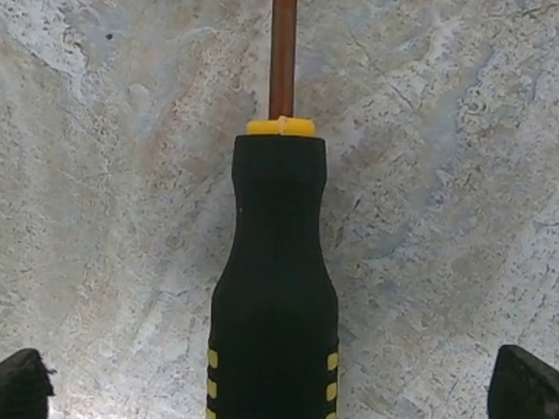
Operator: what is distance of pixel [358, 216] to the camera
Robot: 123 millimetres
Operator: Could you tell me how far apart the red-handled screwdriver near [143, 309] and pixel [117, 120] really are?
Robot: red-handled screwdriver not found
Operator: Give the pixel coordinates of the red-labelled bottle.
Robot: can't see any red-labelled bottle
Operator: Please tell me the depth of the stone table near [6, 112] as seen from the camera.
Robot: 126 millimetres
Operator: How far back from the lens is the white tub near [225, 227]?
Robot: not found
